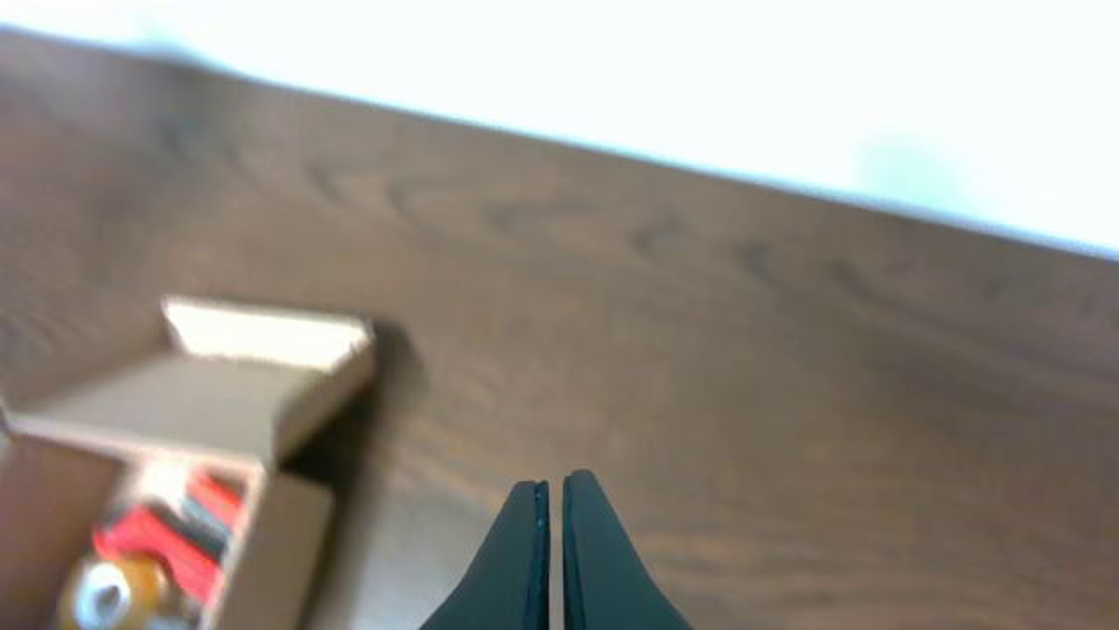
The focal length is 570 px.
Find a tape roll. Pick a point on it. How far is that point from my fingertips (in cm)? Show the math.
Where the fingertips would meet: at (553, 521), depth: about 9.5 cm
Tape roll: at (118, 588), depth: about 39.7 cm
Forward = object depth - fingertip depth = 39.7 - 9.5 = 30.2 cm
Right of the fingertips: about -30.8 cm
Down from the fingertips: about 16.0 cm
Distance = sqrt(forward^2 + right^2 + down^2) = sqrt(30.2^2 + (-30.8)^2 + 16.0^2) = 46.0 cm
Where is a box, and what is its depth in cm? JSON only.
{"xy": [207, 392], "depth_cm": 43.2}
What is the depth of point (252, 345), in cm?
48.5
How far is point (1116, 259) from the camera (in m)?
0.452
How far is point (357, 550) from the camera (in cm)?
41.4
